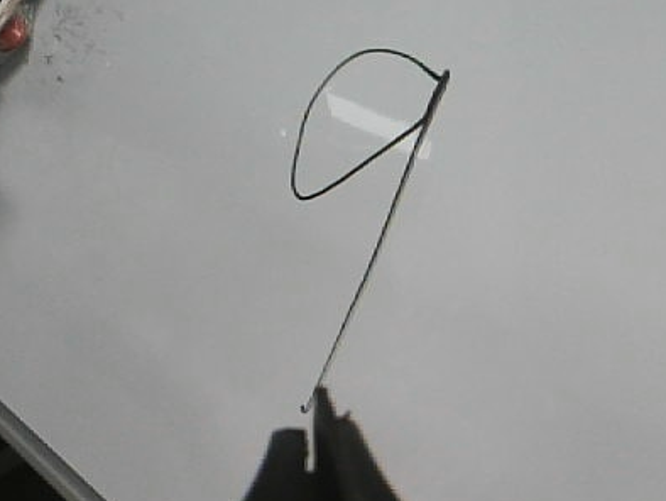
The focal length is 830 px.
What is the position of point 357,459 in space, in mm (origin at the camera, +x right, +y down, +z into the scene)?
(3, 25, 100)

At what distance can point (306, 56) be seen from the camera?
1.573 ft

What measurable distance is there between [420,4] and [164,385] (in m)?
0.266

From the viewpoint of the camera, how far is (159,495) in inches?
19.56

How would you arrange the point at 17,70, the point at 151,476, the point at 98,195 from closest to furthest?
1. the point at 151,476
2. the point at 98,195
3. the point at 17,70

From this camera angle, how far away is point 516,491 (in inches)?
15.50

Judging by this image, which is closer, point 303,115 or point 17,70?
point 303,115

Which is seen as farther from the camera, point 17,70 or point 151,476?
point 17,70

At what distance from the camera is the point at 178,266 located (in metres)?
0.510

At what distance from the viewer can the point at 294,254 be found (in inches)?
18.49

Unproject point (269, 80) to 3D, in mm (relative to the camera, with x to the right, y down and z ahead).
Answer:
(-37, -100, 490)

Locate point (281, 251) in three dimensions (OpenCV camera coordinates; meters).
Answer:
(-0.030, 0.000, 0.474)

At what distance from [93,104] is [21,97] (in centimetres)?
7.2

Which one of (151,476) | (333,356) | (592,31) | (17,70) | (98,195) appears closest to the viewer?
(592,31)

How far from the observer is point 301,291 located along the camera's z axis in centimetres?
46.5

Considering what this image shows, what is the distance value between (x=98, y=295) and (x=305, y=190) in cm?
16.6

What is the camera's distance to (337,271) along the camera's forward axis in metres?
0.455

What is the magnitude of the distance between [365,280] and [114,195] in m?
0.194

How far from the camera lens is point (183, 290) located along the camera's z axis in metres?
0.506

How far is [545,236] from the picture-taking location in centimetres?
40.0

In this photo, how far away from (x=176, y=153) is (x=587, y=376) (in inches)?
10.99

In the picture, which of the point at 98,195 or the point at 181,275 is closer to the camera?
the point at 181,275

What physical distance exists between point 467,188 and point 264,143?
130 millimetres
